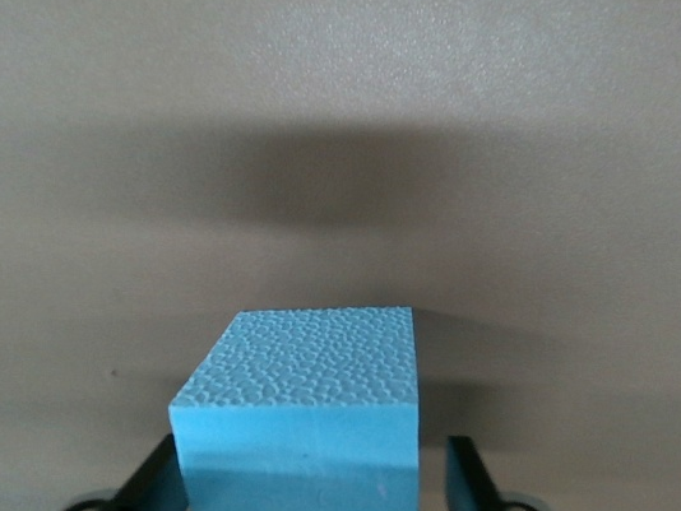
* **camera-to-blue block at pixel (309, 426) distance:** 11.8 centimeters
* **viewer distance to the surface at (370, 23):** 14.5 centimeters
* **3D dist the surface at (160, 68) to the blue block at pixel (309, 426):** 11.6 centimeters
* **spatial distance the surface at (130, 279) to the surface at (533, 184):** 14.0 centimeters
